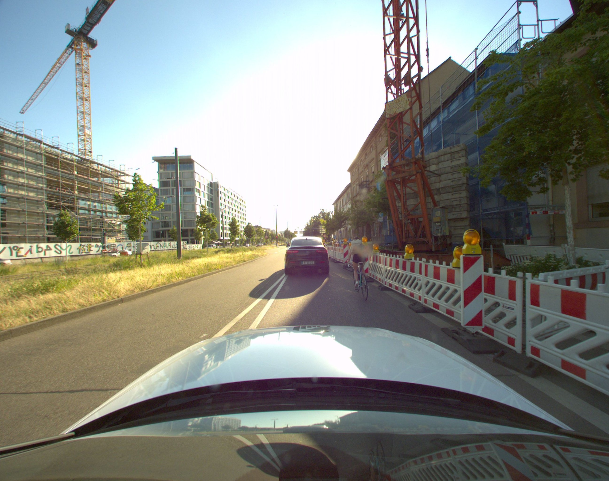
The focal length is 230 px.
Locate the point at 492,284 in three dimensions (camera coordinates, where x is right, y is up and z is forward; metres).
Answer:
(2.60, -0.64, 3.22)

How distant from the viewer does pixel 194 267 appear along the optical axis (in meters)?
12.3

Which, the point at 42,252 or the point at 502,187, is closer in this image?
the point at 502,187

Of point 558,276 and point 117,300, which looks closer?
point 558,276

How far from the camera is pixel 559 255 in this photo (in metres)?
5.27

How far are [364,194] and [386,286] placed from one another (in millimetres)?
29375

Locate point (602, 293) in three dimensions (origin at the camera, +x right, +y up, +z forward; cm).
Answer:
(268, -49, 208)

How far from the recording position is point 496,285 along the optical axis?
3.14 m

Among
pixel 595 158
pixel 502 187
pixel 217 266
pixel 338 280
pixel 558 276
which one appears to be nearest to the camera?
pixel 558 276

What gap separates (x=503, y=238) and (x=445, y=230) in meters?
5.27

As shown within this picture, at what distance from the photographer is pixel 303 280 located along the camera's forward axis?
8.92 metres

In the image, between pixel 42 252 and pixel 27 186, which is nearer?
pixel 42 252

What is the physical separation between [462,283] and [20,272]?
26999mm

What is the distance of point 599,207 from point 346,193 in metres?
41.2

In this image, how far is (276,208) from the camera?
222ft

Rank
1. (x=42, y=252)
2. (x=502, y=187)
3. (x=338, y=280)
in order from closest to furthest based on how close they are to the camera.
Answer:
(x=502, y=187) < (x=338, y=280) < (x=42, y=252)

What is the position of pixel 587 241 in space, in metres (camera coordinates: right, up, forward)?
(9.71, -0.08, 7.93)

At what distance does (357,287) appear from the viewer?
6.01m

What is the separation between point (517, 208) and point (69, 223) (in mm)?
37376

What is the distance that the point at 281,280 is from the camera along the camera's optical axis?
9072 millimetres

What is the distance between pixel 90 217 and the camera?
161ft

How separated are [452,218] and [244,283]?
893 centimetres

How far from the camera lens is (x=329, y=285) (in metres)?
7.65
